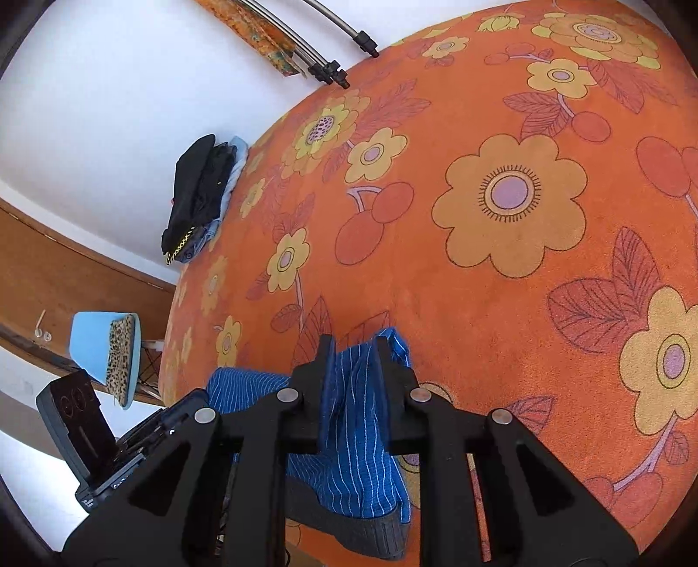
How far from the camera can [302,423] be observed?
7.0cm

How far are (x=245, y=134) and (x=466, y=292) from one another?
2.092 ft

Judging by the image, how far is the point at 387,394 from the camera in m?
0.080

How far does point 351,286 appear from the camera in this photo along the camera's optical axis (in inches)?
7.75

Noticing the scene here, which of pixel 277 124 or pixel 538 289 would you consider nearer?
pixel 538 289

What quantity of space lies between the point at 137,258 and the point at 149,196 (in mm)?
1016

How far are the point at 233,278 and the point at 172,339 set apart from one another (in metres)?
0.361

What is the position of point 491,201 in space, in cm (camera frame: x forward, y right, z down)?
(14.6, 8.7, -4.6)

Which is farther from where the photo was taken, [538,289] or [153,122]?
[153,122]

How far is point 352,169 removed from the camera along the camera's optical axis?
0.823 ft

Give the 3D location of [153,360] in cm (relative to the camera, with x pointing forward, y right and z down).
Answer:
(100.2, -95.8, 41.3)

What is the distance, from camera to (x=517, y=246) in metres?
0.127

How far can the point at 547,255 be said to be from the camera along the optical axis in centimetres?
11.4

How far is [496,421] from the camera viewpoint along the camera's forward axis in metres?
0.062

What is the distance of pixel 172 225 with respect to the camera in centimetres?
44.8

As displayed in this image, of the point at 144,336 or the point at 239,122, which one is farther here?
the point at 144,336

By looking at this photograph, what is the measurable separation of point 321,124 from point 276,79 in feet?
0.714

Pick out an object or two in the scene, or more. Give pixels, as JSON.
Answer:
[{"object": "blue chair", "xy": [105, 349]}]
